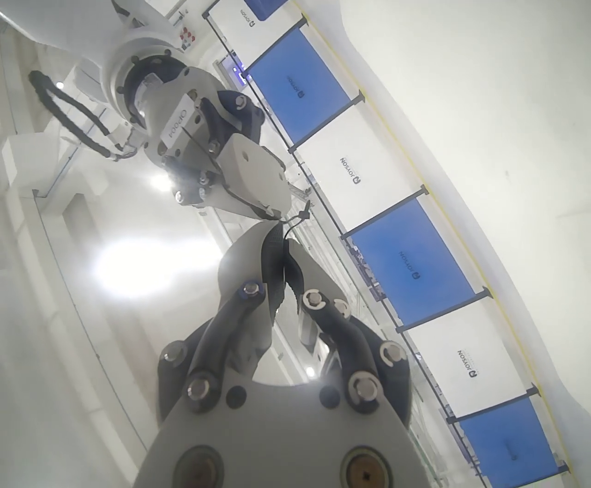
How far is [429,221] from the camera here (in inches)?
107.31

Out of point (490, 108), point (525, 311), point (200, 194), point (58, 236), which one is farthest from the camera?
point (58, 236)

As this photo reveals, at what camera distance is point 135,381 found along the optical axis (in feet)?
13.888

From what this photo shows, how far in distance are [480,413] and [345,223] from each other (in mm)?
3087

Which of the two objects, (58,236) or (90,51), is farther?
(58,236)

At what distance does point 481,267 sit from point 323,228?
11.714 ft

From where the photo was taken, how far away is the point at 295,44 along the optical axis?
3025 millimetres

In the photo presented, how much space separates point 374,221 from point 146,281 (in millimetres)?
4545

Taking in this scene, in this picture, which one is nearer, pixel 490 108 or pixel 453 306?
pixel 490 108

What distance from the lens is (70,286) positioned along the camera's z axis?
420.2cm

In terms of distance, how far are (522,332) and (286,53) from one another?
4.547 meters

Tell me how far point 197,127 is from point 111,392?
5.658 meters

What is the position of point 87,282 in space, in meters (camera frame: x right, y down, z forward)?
(-4.250, 0.820, 4.505)

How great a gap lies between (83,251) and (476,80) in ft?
21.935

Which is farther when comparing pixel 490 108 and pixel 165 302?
pixel 165 302

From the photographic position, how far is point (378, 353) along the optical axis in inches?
2.89

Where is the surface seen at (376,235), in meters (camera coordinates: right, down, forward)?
(1.172, -0.108, 2.910)

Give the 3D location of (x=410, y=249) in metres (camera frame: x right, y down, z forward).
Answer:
(1.576, 0.073, 2.806)

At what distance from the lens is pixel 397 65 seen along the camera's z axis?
404mm

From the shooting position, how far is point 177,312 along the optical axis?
4.453 m

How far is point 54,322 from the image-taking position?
12.503ft

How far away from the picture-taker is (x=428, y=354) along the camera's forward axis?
2.816 meters

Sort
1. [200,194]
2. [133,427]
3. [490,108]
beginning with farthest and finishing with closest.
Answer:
[133,427] > [490,108] > [200,194]
